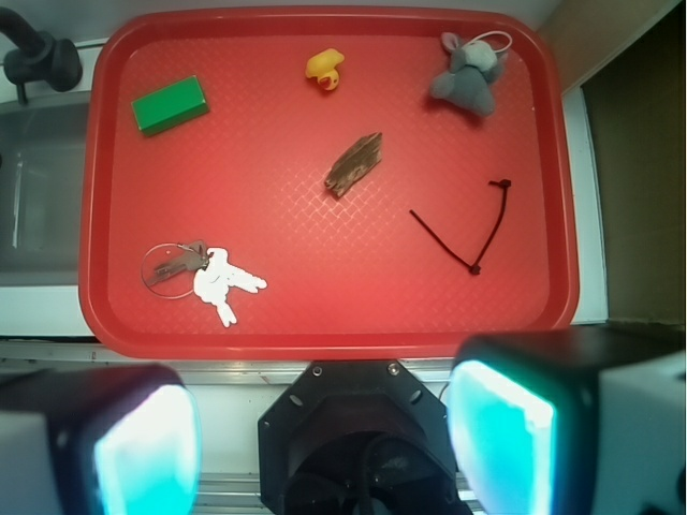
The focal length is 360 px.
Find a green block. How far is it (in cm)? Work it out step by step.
Pixel: (170, 104)
Opposite edges: (136, 120), (202, 93)
Size in the image = sqrt((202 - 136)**2 + (120 - 93)**2) = 71 px
True size ~ 6.1 cm
Distance from the camera = focal length * true size / size in the image = 360 * 6.1 / 71 = 30.9 cm
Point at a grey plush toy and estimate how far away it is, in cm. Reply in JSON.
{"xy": [467, 73], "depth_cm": 27.1}
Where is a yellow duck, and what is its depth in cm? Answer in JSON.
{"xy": [324, 69], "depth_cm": 29.0}
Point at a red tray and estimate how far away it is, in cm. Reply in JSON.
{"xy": [322, 337], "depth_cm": 28.6}
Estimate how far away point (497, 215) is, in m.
0.301
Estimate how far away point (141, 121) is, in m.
0.289
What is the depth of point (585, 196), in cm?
31.1
